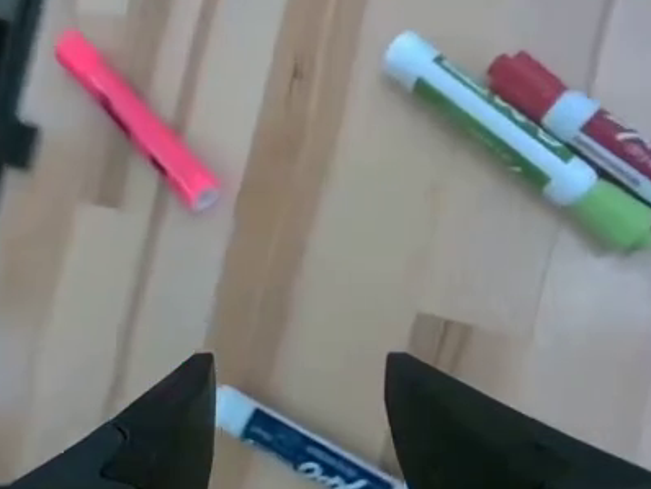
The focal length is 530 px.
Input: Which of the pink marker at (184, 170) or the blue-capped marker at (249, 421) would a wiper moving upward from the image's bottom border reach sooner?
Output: the blue-capped marker
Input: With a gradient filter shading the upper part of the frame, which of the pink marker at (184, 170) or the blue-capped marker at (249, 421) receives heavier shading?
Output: the pink marker
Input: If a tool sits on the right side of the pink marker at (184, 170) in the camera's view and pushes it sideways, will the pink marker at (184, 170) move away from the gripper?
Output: yes
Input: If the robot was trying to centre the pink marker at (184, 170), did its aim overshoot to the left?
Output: no
